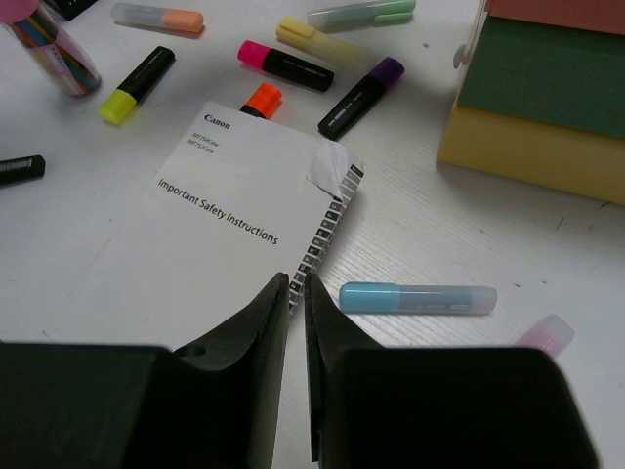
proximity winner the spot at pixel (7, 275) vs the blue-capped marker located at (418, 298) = The blue-capped marker located at (418, 298).
